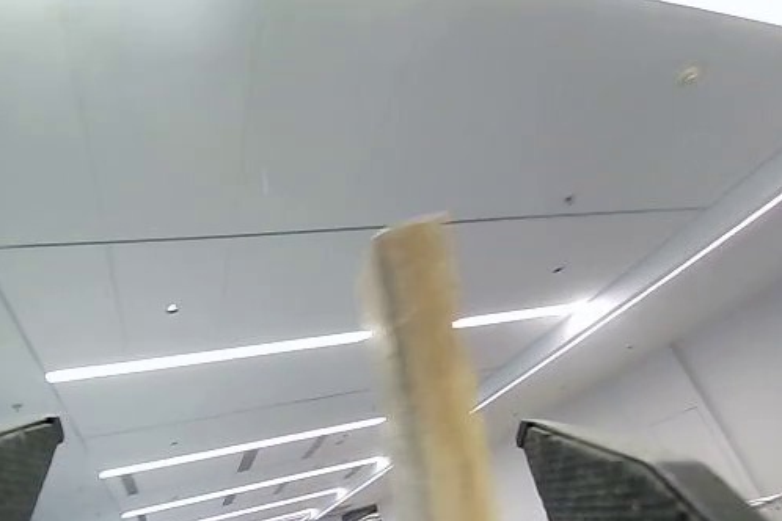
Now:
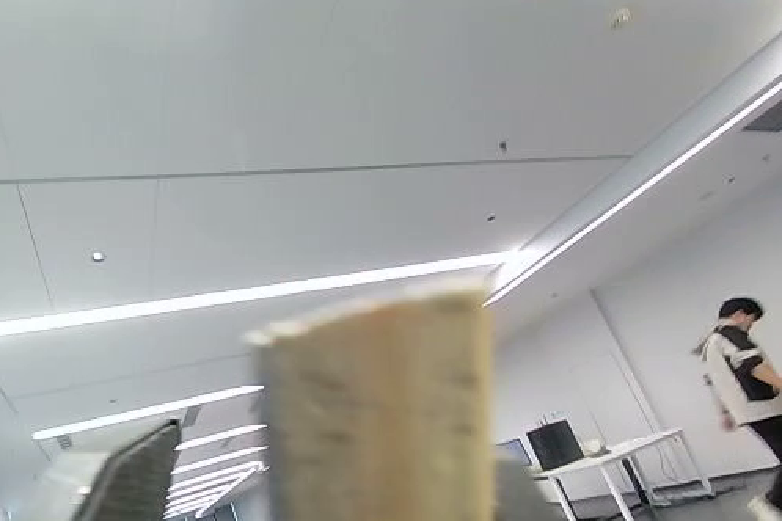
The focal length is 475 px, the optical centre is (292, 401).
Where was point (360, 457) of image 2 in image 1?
moved
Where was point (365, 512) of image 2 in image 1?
moved
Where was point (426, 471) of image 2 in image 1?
moved
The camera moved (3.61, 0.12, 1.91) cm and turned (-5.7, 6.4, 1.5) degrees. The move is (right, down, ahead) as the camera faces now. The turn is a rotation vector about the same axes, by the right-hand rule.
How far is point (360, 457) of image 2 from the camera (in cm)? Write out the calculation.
Same point in image 1: it moved, so can't triangulate
Depth ≈ 6.2 cm
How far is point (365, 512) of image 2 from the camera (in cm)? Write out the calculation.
Same point in image 1: it moved, so can't triangulate
Depth ≈ 6.3 cm
